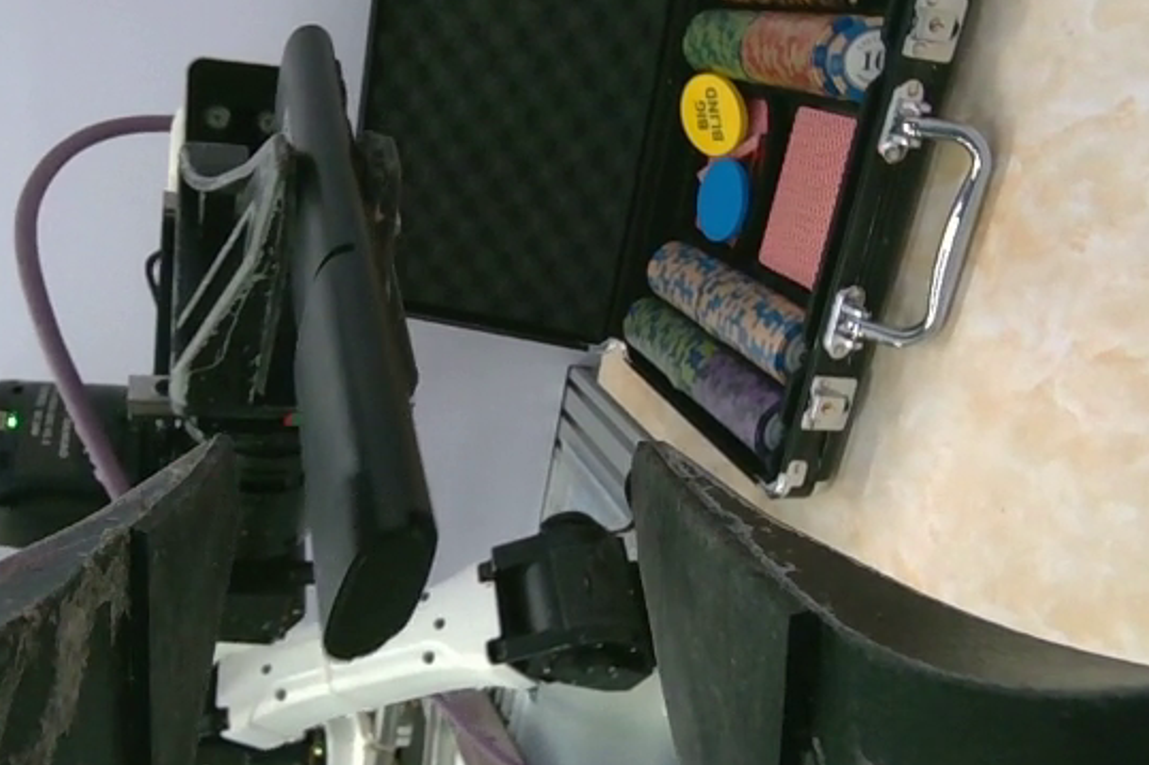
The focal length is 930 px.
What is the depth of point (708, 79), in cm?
55.2
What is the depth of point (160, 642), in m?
0.106
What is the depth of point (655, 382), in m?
0.607
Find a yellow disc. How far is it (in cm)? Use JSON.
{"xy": [713, 105], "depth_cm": 55.7}
